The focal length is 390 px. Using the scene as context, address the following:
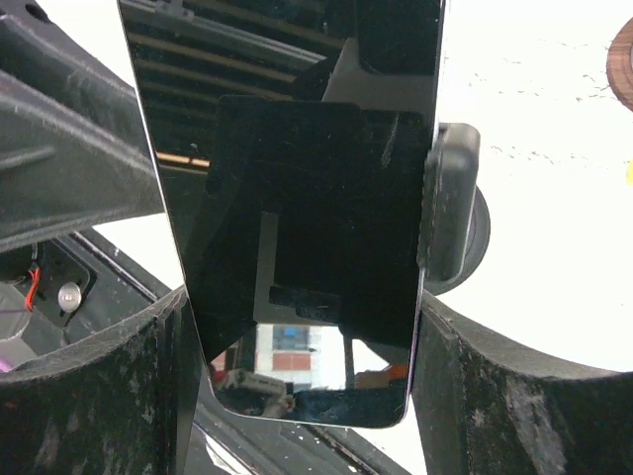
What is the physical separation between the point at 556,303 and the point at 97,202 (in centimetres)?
29.7

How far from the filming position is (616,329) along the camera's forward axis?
0.268 meters

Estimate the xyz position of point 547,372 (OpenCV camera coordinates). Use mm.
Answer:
(37, 22, 63)

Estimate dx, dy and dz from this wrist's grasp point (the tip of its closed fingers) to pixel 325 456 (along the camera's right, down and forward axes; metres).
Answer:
(0.011, 0.160, 0.170)

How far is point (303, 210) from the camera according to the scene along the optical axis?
3.76 inches

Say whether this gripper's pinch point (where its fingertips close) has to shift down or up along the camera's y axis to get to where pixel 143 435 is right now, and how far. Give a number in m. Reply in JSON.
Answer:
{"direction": "down", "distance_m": 0.026}

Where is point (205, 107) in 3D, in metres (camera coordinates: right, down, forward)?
(-0.025, -0.029, 0.084)

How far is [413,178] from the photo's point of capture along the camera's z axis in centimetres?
8.7

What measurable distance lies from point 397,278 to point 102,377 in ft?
0.233

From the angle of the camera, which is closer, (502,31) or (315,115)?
(315,115)

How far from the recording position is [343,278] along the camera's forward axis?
0.346 feet

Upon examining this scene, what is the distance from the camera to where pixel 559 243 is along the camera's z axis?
0.283 m

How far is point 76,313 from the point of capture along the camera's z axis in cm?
40.4

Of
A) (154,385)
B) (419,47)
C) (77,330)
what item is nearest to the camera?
(419,47)

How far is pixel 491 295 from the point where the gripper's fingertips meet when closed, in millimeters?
200

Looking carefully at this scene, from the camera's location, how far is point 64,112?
0.106 metres

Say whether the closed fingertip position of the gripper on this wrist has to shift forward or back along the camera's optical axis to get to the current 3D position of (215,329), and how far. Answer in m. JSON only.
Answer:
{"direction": "back", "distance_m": 0.031}

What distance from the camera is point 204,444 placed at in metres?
0.347

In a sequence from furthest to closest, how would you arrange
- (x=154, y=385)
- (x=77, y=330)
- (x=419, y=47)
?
(x=77, y=330)
(x=154, y=385)
(x=419, y=47)

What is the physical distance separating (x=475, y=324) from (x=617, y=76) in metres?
0.288

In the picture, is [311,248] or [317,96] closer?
[317,96]

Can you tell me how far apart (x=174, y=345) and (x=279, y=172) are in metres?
0.057

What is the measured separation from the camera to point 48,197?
11.4cm

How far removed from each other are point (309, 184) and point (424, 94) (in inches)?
1.25

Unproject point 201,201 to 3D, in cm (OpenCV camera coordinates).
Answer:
(-3.0, -1.0, 9.7)

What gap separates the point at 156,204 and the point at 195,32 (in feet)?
0.170

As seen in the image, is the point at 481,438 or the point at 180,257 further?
the point at 180,257
